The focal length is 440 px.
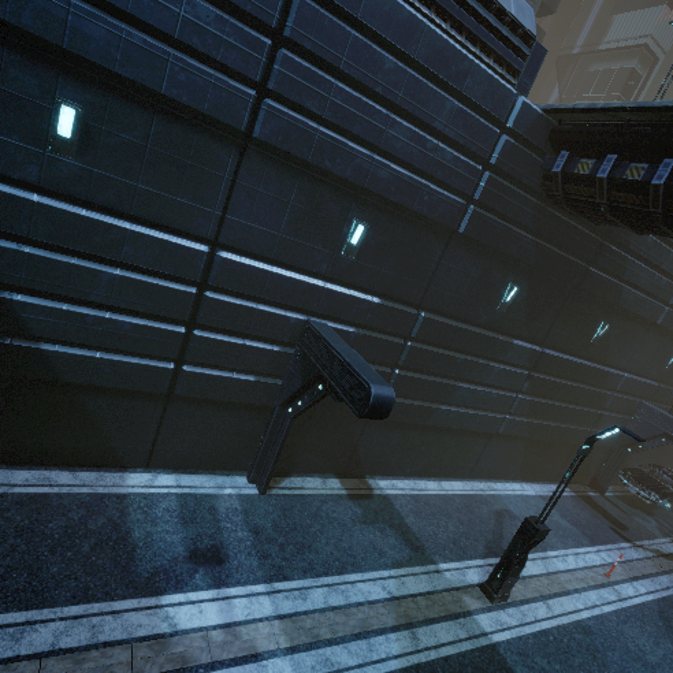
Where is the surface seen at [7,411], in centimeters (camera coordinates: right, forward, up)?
(-687, 924, -157)

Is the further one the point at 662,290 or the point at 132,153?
the point at 662,290

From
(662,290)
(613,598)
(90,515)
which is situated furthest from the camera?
(662,290)

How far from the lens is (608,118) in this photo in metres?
10.8

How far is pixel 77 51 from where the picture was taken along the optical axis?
729cm

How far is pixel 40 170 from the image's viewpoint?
788cm

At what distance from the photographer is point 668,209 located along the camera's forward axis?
9625 mm

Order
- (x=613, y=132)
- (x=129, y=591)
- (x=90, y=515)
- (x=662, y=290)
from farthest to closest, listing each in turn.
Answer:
(x=662, y=290), (x=613, y=132), (x=90, y=515), (x=129, y=591)

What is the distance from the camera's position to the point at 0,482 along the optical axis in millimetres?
9207

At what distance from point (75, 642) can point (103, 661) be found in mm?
573

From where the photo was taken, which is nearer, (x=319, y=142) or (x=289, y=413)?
(x=319, y=142)

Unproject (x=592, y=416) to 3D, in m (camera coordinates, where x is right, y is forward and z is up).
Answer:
(11.26, 18.93, -3.52)

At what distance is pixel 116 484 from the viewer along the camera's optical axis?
1030 centimetres

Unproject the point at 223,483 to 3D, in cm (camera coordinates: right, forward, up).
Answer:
(-302, 1172, -395)

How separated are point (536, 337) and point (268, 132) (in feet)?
37.6

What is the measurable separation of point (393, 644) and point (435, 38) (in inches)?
509

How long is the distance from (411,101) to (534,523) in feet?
34.3

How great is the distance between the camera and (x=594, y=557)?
15278 mm

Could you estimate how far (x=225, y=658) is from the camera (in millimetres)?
7487

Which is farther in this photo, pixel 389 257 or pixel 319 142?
pixel 389 257

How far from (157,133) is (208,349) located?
456 centimetres

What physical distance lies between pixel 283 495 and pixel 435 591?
4629mm

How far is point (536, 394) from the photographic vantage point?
653 inches
